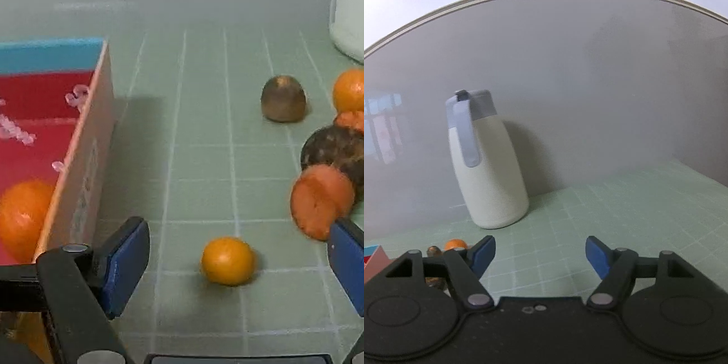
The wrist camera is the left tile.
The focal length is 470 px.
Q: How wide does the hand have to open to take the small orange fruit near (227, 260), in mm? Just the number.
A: 25
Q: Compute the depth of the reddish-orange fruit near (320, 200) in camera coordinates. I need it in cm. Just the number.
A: 21.6
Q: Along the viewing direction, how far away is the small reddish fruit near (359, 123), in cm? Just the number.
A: 27.5
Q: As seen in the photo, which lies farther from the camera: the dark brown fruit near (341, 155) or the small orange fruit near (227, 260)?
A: dark brown fruit
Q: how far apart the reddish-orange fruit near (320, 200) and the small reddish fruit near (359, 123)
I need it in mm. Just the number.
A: 76
